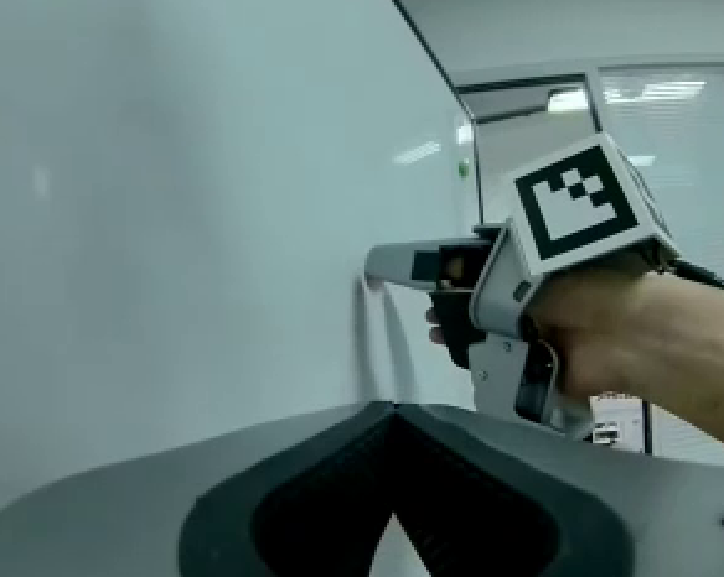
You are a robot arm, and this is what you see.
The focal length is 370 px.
Of the point at [569, 248] and the point at [363, 236], which has the smaller depth? The point at [569, 248].
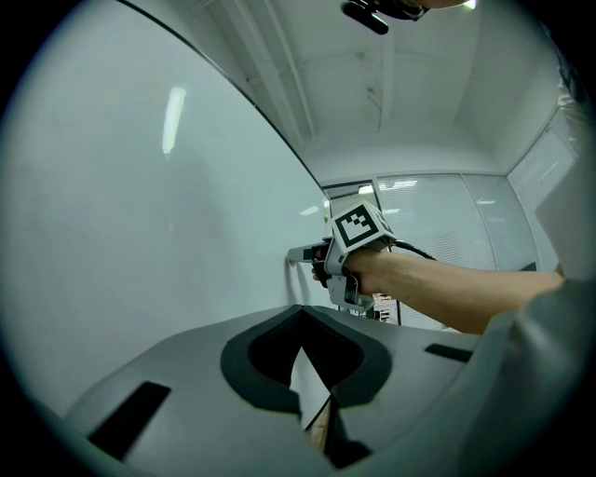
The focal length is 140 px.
Of the point at [202, 272] and the point at [384, 152], which has the smaller depth? The point at [202, 272].
